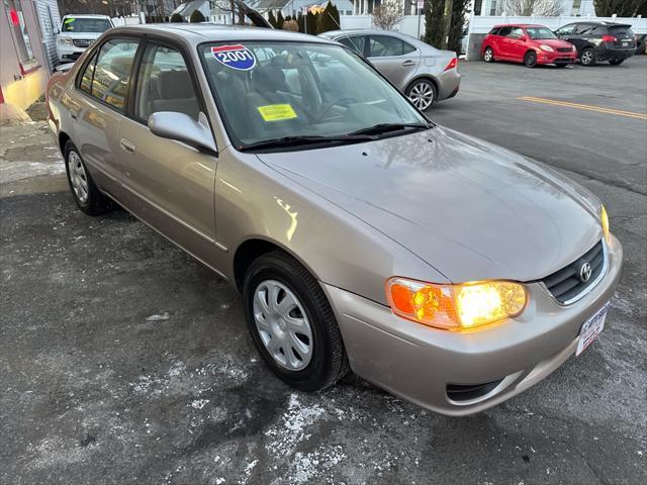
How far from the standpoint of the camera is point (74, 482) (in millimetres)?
1988

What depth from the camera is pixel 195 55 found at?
2.84 m

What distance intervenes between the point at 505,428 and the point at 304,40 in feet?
8.68

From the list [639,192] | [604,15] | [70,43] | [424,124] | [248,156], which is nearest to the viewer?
[248,156]

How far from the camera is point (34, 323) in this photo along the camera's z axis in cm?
301

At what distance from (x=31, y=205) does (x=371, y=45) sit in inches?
269

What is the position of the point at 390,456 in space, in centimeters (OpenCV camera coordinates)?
(29, 91, 215)

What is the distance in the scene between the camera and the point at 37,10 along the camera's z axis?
13883 mm

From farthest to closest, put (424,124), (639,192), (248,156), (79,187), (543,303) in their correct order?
(639,192), (79,187), (424,124), (248,156), (543,303)

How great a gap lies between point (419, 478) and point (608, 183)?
492cm

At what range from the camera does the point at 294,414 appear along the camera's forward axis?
2.35 m

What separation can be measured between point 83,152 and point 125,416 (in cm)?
246

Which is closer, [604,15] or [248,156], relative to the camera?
[248,156]

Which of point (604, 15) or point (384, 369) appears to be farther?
point (604, 15)

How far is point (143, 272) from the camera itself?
3631mm

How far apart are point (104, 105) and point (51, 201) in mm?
1797

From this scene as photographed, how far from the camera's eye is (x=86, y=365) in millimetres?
2656

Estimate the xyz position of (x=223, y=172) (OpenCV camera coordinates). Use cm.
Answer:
(-50, -35, 253)

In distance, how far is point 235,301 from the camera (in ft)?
10.7

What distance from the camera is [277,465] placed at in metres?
2.08

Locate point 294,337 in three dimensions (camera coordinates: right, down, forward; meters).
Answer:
(-0.14, 0.45, 2.36)

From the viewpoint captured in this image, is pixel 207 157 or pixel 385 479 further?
pixel 207 157

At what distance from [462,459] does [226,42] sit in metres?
2.56
